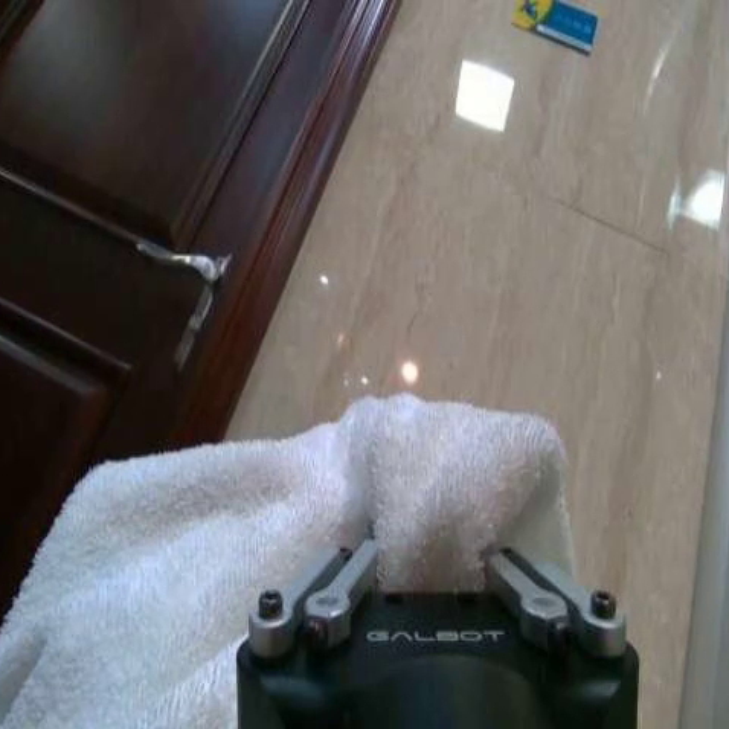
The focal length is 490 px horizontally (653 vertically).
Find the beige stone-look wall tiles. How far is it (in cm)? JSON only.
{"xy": [542, 275], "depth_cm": 62.1}
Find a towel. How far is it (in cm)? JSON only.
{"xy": [284, 520], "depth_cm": 19.1}
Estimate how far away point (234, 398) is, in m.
0.54
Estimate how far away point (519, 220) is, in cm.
64.2
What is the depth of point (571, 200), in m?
0.66
